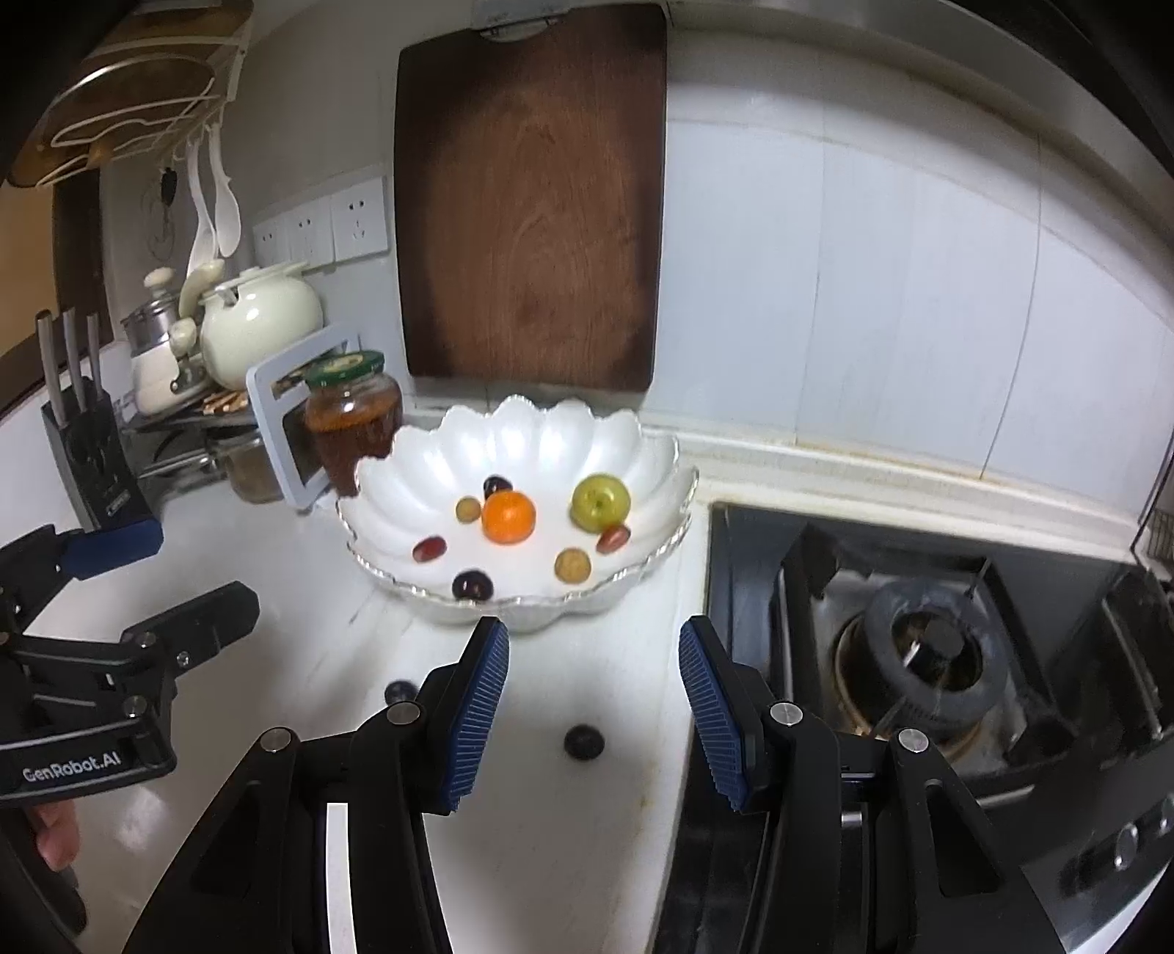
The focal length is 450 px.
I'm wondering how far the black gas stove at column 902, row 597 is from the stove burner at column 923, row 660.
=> 5.0 centimeters
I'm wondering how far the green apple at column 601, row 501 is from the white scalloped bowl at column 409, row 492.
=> 18.0 centimeters
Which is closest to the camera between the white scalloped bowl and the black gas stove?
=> the black gas stove
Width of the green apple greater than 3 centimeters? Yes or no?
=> yes
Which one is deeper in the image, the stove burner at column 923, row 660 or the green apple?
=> the green apple
